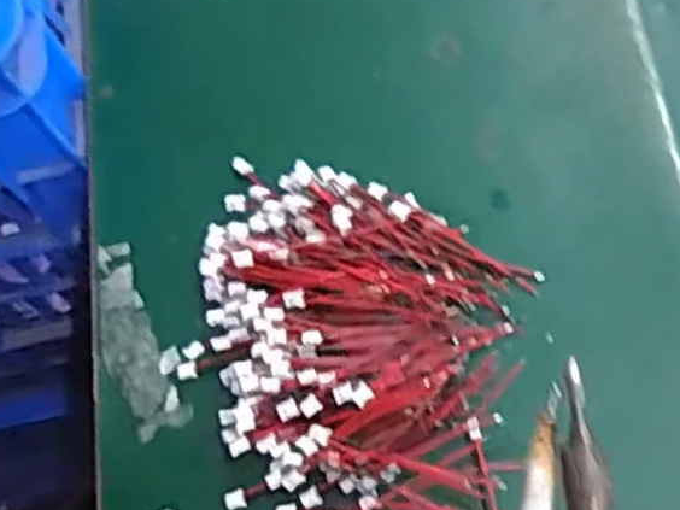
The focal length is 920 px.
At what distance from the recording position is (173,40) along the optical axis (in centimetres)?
44.7

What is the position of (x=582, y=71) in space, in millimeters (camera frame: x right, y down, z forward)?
(107, -81, 398)

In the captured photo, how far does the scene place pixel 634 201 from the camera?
0.371m

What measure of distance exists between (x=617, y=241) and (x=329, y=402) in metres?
0.133

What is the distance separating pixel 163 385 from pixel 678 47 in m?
0.265

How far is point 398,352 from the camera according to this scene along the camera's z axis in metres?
0.357

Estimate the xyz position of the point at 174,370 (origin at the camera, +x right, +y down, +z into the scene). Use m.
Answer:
(-0.065, 0.047, 0.380)

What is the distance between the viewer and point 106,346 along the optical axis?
0.390 metres

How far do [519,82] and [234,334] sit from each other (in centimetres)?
16.4

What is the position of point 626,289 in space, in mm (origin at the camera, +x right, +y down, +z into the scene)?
(116, 14, 360)

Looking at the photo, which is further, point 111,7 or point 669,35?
point 111,7

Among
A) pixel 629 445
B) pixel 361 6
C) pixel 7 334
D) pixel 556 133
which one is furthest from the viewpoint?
pixel 7 334

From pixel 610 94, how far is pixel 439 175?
0.083m

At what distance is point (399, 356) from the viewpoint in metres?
0.356

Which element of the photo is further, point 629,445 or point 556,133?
point 556,133

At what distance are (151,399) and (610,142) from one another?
21.7 cm

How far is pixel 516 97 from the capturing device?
399mm

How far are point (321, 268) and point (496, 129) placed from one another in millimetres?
99

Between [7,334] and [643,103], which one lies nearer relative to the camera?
[643,103]

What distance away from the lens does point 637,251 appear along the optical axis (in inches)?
14.33

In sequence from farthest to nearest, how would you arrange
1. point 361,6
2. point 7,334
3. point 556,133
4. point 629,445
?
point 7,334
point 361,6
point 556,133
point 629,445

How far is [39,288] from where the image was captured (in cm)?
55.9

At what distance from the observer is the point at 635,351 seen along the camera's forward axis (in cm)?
35.2
